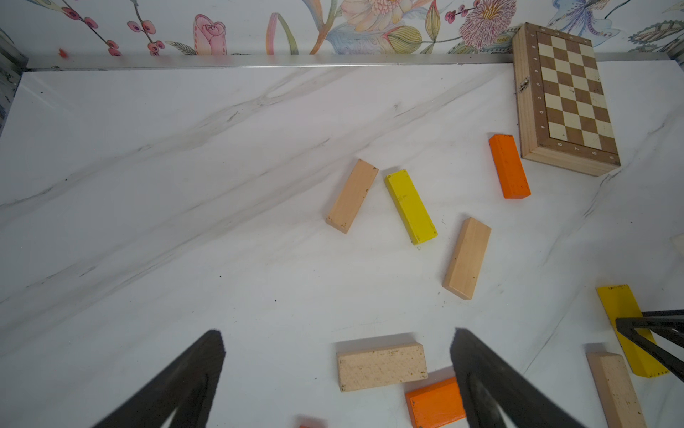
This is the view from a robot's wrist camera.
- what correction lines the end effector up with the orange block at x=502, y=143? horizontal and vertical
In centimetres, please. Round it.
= right 23 / up 1
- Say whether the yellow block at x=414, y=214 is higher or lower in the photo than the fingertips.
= higher
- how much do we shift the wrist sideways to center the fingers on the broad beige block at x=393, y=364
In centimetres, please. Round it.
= right 5
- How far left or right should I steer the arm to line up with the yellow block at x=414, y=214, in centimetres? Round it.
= right 9
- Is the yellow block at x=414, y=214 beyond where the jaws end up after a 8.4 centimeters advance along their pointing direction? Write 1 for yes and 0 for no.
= 1
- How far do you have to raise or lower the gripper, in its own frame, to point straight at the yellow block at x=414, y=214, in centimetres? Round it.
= down 5
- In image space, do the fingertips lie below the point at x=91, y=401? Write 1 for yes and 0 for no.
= 0
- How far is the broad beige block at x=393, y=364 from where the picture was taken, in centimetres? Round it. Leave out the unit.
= 24
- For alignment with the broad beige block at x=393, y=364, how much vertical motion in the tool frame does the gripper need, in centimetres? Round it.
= down 15
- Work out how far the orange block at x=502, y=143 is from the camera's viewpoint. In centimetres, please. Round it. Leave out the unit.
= 34
